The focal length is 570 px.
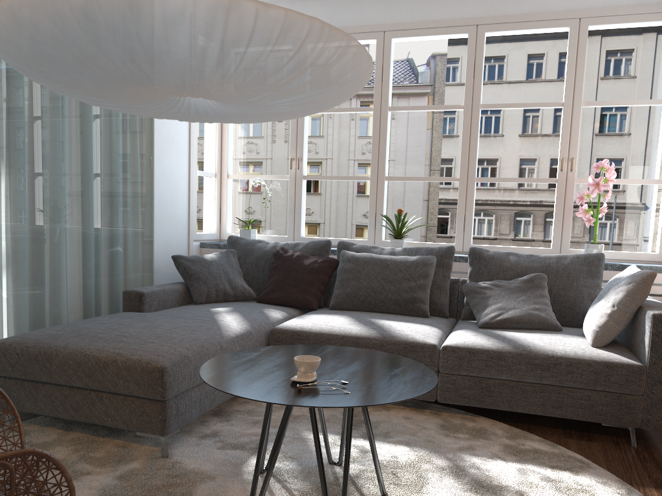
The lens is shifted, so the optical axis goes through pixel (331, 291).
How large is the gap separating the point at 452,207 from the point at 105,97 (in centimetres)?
5847

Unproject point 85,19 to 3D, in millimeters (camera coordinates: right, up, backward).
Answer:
(-714, 790, -1663)

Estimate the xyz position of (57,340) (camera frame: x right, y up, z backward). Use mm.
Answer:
(-1237, -225, -2590)

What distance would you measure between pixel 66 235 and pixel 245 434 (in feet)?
5.34

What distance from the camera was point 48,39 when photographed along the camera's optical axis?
177 centimetres

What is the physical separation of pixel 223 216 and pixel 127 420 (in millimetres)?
2803

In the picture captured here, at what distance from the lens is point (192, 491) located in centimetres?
207

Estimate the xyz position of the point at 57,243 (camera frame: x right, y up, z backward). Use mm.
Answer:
(-1542, 270, -3226)

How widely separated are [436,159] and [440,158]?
412 millimetres

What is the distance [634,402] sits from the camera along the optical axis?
2.68 meters

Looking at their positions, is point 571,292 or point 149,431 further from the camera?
point 571,292

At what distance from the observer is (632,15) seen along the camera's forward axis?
12.6ft

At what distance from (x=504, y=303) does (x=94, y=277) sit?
2.49 metres

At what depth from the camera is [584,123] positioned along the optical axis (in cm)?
5199

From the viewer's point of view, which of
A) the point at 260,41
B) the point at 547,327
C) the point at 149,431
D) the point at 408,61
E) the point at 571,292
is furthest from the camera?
the point at 408,61

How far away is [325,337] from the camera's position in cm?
313

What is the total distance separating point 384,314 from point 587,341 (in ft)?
3.92

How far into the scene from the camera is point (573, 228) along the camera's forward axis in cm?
5303

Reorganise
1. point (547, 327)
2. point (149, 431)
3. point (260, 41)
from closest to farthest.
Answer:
point (260, 41), point (149, 431), point (547, 327)

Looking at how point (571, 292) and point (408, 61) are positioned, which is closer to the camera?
point (571, 292)

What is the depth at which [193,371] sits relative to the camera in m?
2.50

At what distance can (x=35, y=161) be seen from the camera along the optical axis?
3.04 metres

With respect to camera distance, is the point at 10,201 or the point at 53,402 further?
the point at 10,201
